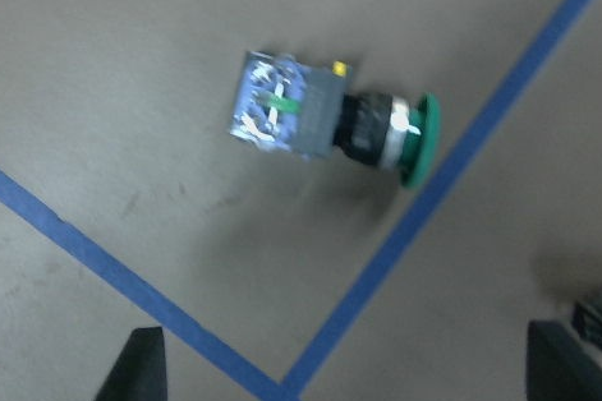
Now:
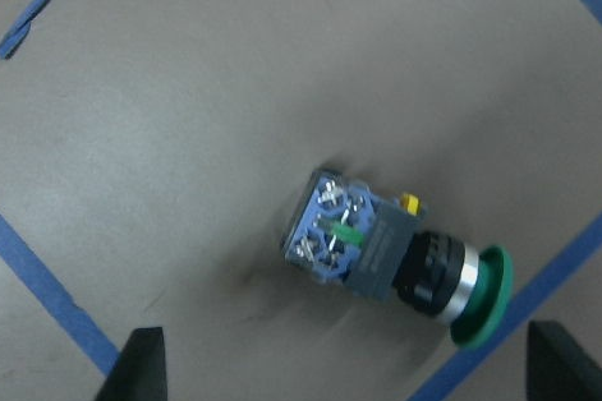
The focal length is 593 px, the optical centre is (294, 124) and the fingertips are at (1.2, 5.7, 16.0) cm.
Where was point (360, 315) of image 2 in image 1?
[320, 183]
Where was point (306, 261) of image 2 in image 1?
[250, 135]
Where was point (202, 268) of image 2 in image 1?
[168, 166]
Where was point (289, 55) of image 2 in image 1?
out of view
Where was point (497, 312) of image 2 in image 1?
[429, 148]
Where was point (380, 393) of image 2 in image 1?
[350, 250]
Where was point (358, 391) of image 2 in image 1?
[333, 250]
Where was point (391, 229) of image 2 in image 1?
[321, 91]
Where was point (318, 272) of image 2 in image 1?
[264, 143]
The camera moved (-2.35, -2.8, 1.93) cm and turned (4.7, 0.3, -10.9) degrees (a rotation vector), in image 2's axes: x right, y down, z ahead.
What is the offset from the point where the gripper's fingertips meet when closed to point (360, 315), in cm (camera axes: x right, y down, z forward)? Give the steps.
Match in image 1: (320, 183)
Lens distortion: small
With the camera's turn undone = (320, 183) rotated by (-4.7, -0.3, 10.9) degrees = (301, 236)
Disparity in y = 236 - 315 = -79 px
Pixels from centre = 236 - 124 = 112 px
Depth = (focal length * move down - pixels from centre * move ahead) / disparity = (593 * (-2.8) - 112 * 1.93) / (-79) = (-1660.4 - 216.16) / (-79) = -1876.56 / (-79) = 23.8 cm
Right of the camera = (x - centre x) * depth / focal length = (360 - 294) * 23.8 / 593 = 2.6 cm
Down from the camera = (y - centre y) * depth / focal length = (315 - 124) * 23.8 / 593 = 7.7 cm
From the fingertips = (right, down, depth) - fingertips = (2.6, 7.7, 23.8) - (1.2, 5.7, 16.0) = (1.4, 2.0, 7.8) cm
Between the fingers? no
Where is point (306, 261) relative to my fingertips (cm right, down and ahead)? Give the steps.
Match in image 1: (250, 135)
Lens distortion: small
With the camera's turn undone = (250, 135) rotated by (-4.7, -0.3, 10.9) degrees = (241, 175)
Disparity in y = 175 - 261 = -86 px
Pixels from centre = 175 - 124 = 51 px
Depth = (focal length * move down - pixels from centre * move ahead) / disparity = (593 * (-2.8) - 51 * 1.93) / (-86) = (-1660.4 - 98.43) / (-86) = -1758.83 / (-86) = 20.5 cm
Right of the camera = (x - centre x) * depth / focal length = (306 - 294) * 20.5 / 593 = 0.4 cm
Down from the camera = (y - centre y) * depth / focal length = (261 - 124) * 20.5 / 593 = 4.7 cm
From the fingertips = (right, down, depth) - fingertips = (0.4, 4.7, 20.5) - (1.2, 5.7, 16.0) = (-0.8, -1.0, 4.5) cm
Between the fingers? no
